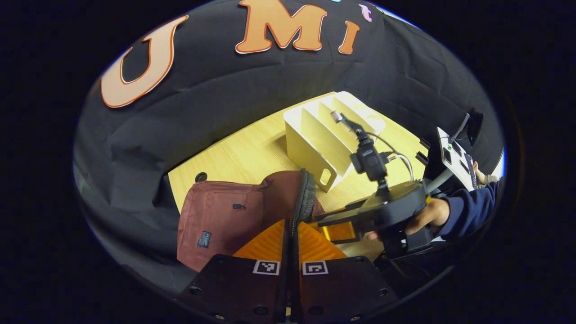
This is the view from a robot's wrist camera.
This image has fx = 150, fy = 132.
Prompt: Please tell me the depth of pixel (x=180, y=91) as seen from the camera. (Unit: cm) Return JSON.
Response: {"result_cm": 28.3}

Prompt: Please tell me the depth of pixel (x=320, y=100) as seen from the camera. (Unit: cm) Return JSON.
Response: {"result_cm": 47.2}

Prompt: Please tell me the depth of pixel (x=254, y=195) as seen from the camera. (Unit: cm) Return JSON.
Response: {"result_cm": 36.2}

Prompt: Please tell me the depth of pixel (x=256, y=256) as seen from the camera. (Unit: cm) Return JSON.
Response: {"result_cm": 7.5}

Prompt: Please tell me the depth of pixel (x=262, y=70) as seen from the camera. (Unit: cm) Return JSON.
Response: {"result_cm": 41.6}

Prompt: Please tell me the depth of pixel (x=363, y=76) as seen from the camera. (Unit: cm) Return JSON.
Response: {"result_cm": 87.0}

